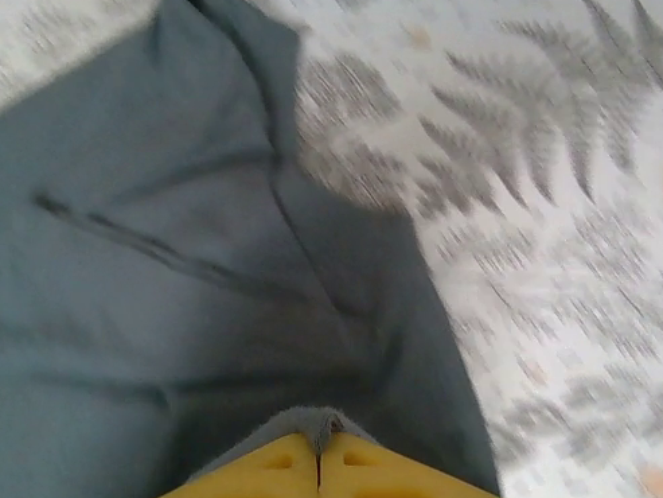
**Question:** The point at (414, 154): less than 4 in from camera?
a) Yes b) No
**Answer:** b

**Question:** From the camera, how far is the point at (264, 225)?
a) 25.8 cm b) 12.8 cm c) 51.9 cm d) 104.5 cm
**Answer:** a

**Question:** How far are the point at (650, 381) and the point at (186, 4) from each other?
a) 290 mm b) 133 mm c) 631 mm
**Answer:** a

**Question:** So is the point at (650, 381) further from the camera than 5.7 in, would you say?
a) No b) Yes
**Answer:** b

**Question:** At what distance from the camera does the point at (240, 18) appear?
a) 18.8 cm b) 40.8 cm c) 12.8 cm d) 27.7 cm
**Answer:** d

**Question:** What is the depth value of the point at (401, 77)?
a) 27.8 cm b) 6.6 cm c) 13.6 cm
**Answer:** a

